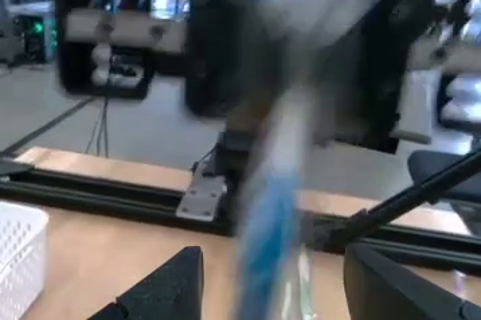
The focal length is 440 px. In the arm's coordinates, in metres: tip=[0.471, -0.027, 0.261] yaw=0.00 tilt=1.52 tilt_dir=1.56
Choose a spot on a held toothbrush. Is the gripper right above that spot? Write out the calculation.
Held toothbrush: at (265, 234)
Spot straight below the gripper: (270, 260)
Error right in the image ≈ -0.004 m
Error up in the image ≈ -0.008 m (measured parallel to the ground, though from here the point appears above the landing spot)
Image right, in the arm's axes = (cos(yaw), sin(yaw)) = (cos(0.00), sin(0.00)) = (1.000, 0.000)
Image up, in the arm's axes = (-sin(yaw), cos(yaw)) = (0.000, 1.000)
Move = error right × image right + error up × image up = -0.004 × (1.000, 0.000) + (-0.008) × (0.000, 1.000) = (-0.004, -0.008) m
Target = tip + move = (0.471, -0.027) + (-0.004, -0.008) = (0.467, -0.035) m
Distance to move = √((-0.004)² + (-0.008)²) = 0.009 m
Lined up (within 0.02 m)? 0.009 < 0.02, so yes
